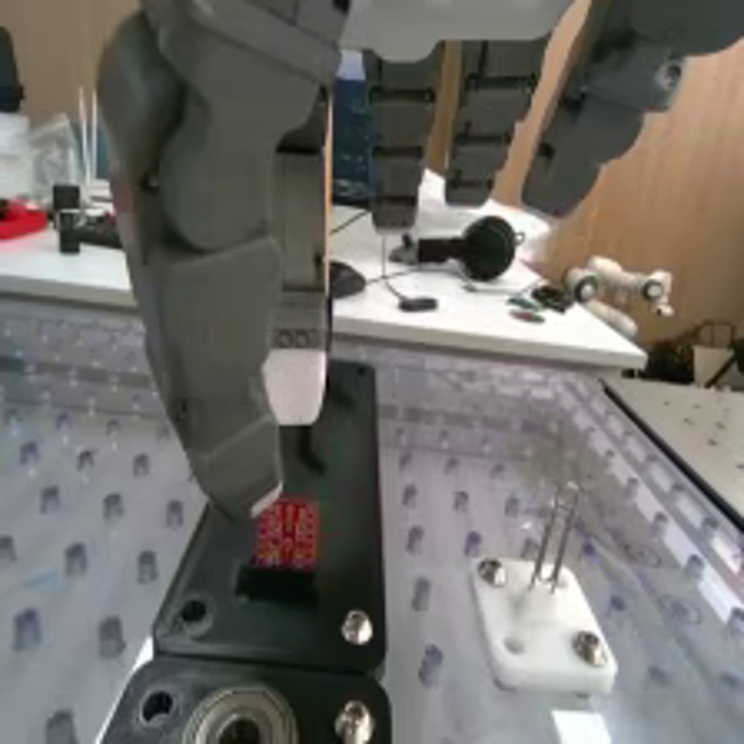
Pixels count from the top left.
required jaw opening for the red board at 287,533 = 1.8 cm
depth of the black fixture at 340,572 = 15.3 cm
